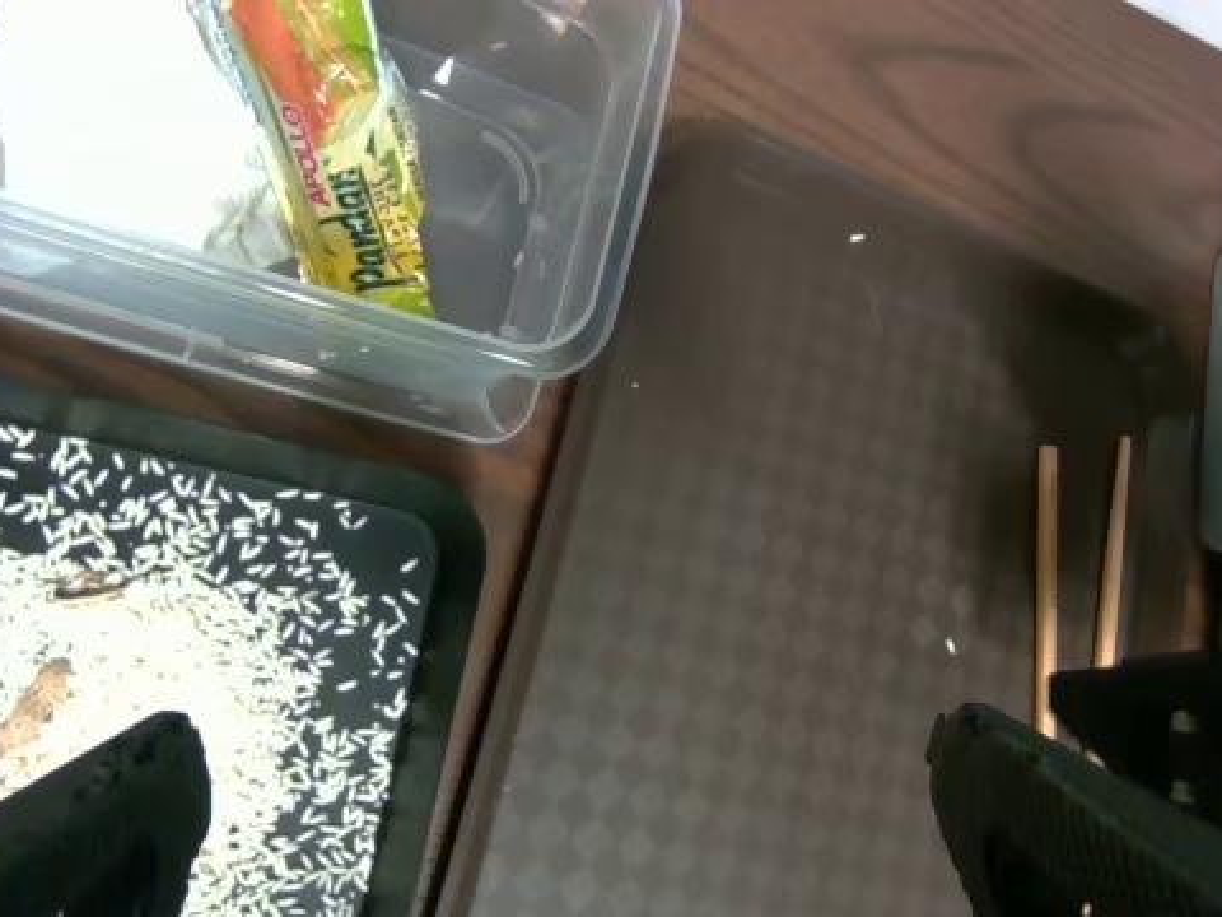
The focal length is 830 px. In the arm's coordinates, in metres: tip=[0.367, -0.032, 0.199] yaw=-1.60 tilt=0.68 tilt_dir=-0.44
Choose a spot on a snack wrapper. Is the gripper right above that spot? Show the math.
Snack wrapper: pixel (294, 47)
Spot straight below the gripper: (384, 643)
Gap right in the picture ≈ -0.040 m
Gap up in the picture ≈ 0.185 m
Picture right, in the arm's axes = (cos(yaw), sin(yaw)) = (cos(-1.60), sin(-1.60)) = (-0.029, -1.000)
Picture up, in the arm's axes = (-sin(yaw), cos(yaw)) = (1.000, -0.029)
Move = gap right × picture right + gap up × picture up = -0.040 × (-0.029, -1.000) + 0.185 × (1.000, -0.029) = (0.186, 0.035) m
Target = tip + move = (0.367, -0.032) + (0.186, 0.035) = (0.553, 0.003) m
Length of the move = √(0.186² + 0.035²) = 0.189 m
Lined up (within 0.02 m)? 0.189 ≥ 0.02, so no
